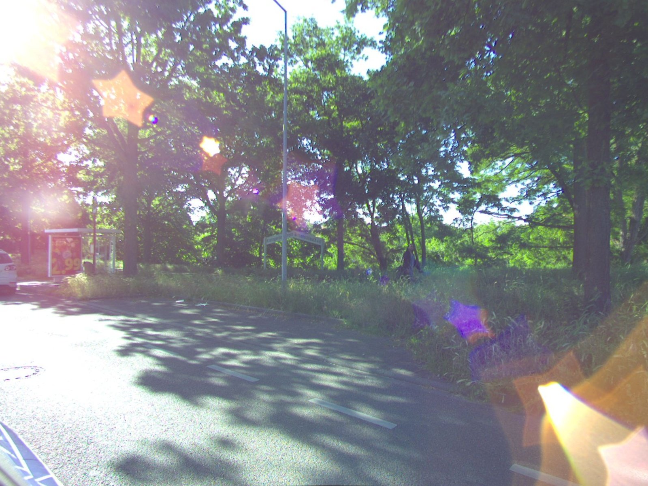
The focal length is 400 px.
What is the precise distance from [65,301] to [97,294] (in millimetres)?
1104

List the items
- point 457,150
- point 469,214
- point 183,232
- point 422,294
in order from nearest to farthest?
point 422,294 → point 457,150 → point 469,214 → point 183,232

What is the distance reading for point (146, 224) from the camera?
32.4 meters

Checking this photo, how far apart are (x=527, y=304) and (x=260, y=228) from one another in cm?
2252

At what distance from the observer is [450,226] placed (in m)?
24.0

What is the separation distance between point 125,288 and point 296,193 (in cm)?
751

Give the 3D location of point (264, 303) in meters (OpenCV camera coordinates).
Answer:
(-1.48, 1.45, 10.03)

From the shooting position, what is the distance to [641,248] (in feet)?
82.6

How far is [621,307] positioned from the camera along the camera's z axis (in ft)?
17.0

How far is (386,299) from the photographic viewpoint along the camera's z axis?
772cm

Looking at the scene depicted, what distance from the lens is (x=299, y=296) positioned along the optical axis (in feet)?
31.5

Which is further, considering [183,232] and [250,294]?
[183,232]

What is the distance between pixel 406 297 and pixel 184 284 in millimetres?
8379

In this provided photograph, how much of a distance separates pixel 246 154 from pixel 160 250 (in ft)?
73.5

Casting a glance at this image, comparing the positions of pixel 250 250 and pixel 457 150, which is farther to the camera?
pixel 250 250

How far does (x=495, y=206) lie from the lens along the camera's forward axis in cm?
2139

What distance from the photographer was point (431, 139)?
461 centimetres

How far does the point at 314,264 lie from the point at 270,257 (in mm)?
3215

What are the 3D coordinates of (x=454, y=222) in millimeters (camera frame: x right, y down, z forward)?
(7763, -1170, 23839)

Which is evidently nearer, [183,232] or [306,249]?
[306,249]

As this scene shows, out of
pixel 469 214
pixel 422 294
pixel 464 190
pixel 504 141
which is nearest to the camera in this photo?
pixel 422 294

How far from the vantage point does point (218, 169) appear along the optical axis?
823 inches

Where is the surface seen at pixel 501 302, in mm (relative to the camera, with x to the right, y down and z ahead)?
(2719, 884, 6119)
